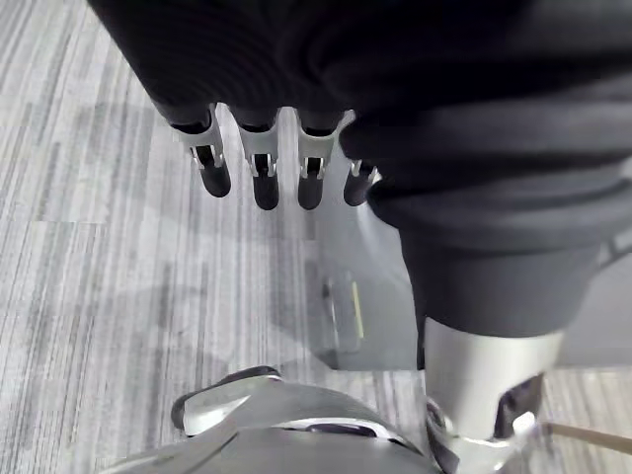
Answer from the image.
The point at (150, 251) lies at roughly 0.581 m from the camera.
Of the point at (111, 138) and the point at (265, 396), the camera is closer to the point at (265, 396).
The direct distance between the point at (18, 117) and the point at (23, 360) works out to 0.492 m.
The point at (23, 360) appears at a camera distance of 0.484 m.
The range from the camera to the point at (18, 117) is 0.609 m.
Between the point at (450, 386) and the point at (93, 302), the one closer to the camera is the point at (450, 386).
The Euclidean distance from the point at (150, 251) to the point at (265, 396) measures 0.500 m.
